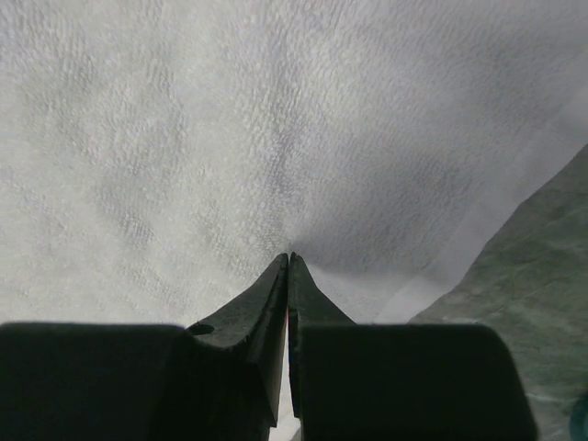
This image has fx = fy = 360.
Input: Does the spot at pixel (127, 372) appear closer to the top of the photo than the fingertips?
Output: No.
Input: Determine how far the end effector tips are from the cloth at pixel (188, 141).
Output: That's about 6.1 centimetres.
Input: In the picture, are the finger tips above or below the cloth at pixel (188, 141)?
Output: The finger tips appear below the cloth at pixel (188, 141) in the picture.
